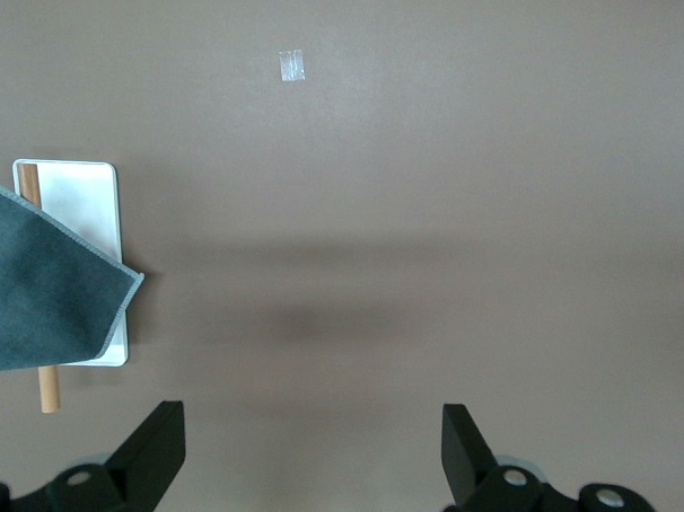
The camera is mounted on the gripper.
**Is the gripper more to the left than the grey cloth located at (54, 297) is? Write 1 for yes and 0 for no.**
0

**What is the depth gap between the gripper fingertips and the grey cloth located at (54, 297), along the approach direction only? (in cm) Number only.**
23.3

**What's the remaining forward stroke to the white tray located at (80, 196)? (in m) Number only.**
0.323

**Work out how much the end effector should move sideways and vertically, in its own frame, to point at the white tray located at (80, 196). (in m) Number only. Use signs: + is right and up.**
[-0.280, 0.089]

